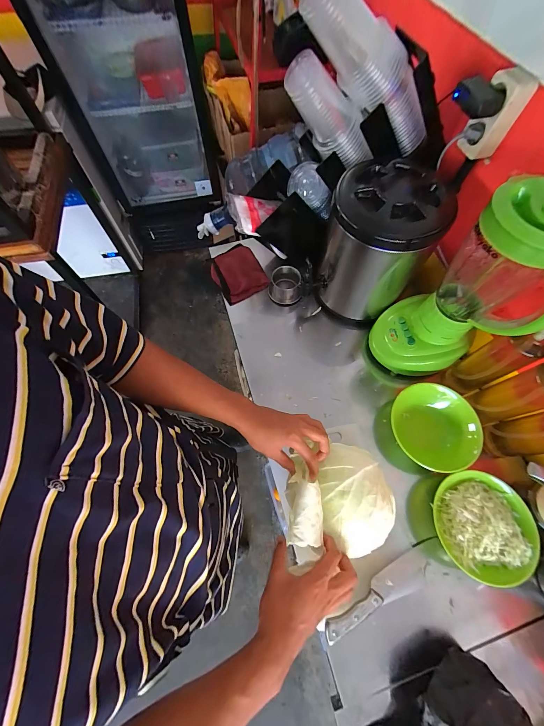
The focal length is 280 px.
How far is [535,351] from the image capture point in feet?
1.46

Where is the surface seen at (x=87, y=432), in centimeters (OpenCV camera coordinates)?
(-15.1, 5.7, 22.7)

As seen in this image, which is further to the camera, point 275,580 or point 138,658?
point 275,580

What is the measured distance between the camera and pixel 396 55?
0.46 m

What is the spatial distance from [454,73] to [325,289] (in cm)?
45.7

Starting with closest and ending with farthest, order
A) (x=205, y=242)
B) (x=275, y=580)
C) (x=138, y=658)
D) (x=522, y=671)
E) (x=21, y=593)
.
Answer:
(x=21, y=593), (x=138, y=658), (x=275, y=580), (x=522, y=671), (x=205, y=242)

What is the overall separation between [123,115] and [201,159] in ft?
1.14

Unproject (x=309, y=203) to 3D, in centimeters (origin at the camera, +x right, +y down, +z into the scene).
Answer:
(8.6, -36.1, 62.7)

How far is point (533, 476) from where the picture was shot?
415 millimetres

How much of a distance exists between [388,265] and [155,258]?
1.61 meters

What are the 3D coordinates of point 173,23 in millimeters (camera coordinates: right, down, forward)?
(-345, -1185, 965)

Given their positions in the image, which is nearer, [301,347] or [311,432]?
[311,432]

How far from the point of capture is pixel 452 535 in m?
0.49

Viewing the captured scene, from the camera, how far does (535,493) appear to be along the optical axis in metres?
0.49

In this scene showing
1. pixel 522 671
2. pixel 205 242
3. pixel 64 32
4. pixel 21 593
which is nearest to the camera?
pixel 21 593

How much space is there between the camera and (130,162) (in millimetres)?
1385

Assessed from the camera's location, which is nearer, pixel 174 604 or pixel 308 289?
pixel 174 604

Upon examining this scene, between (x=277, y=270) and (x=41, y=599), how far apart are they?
0.69 meters

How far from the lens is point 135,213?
1492mm

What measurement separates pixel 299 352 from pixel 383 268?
0.869 ft

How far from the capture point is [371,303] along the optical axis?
0.66 m

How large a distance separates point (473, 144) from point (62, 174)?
1311mm

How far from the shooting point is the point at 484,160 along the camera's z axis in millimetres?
511
